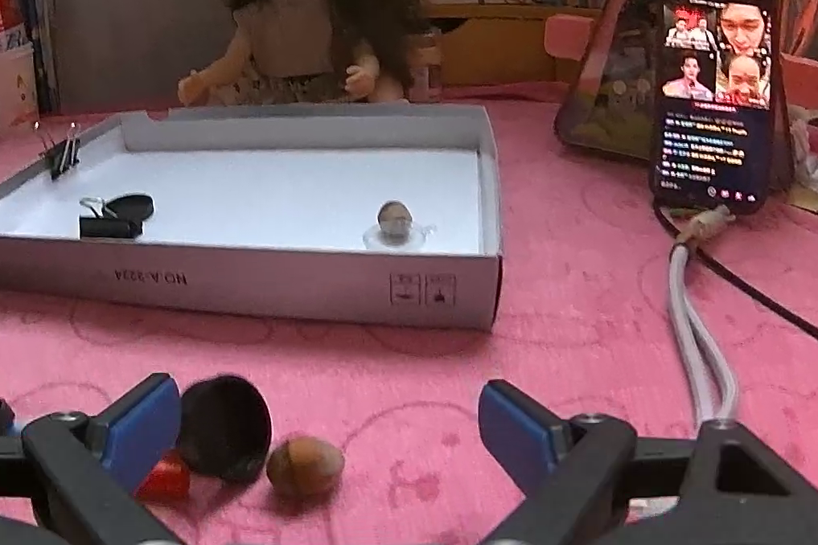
To shove the binder clip toward the middle of the image, which side of it do you press on, left or right? left
Which side of the brown nut at (306, 465), right or left in the camera view, faces away from the binder clip? right
After mirroring the image left-to-right, which would appear higher, the black round cap at (226, 428) or the binder clip? the binder clip
If the two vertical halves of the frame changed places, would the part of the white tray at (262, 288) be found to the left of the centre line? no
Suppose we store range-from-camera for the binder clip and the black round cap at (226, 428). Which gets the maximum of the two ranges, the black round cap at (226, 428) or the binder clip? the binder clip
